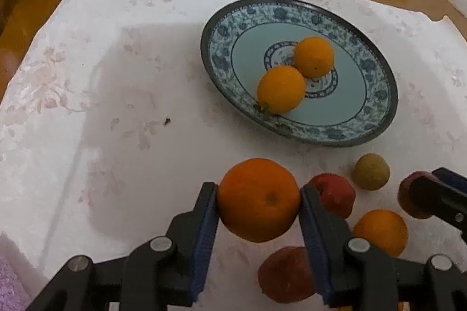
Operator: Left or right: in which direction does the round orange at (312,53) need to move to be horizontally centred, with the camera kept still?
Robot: left
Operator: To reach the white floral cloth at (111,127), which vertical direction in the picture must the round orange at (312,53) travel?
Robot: down
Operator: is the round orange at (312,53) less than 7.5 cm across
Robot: Yes
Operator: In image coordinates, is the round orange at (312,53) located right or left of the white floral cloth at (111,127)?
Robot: right
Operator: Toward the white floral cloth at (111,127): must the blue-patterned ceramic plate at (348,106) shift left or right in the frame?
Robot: left
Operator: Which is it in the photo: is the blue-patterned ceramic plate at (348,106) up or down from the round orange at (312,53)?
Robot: down
